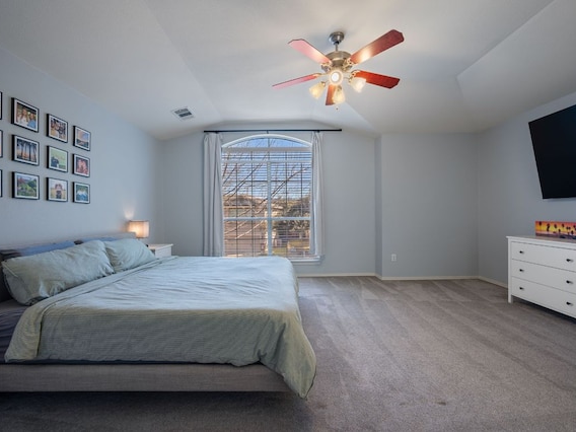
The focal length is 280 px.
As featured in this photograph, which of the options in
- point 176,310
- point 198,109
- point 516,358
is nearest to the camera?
point 176,310

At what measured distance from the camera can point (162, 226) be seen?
514 centimetres

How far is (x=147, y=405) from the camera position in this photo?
1.72 metres

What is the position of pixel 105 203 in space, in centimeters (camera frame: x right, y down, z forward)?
(-233, -16, 361)

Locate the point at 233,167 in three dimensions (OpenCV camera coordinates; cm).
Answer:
(-101, -90, 528)

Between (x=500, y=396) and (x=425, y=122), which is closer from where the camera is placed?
(x=500, y=396)

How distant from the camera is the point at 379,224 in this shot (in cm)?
502

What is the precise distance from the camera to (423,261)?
4933mm

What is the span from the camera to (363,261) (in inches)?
204

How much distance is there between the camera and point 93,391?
1.82 meters

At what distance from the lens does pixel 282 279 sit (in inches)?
98.3

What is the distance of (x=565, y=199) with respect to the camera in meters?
3.49

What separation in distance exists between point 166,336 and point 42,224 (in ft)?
6.48

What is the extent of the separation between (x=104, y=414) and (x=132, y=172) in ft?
11.0

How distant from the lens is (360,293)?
408 cm

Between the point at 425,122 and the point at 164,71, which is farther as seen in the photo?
the point at 425,122

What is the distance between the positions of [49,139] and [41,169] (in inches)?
12.8

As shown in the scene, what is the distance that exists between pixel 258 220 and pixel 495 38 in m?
4.03

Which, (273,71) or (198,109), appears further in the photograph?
(198,109)

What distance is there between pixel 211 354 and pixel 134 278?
1287 millimetres

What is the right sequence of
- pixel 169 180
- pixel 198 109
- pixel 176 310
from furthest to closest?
pixel 169 180, pixel 198 109, pixel 176 310

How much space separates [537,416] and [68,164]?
432 cm

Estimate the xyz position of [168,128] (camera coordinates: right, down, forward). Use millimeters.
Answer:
(-1993, -1466, 4731)
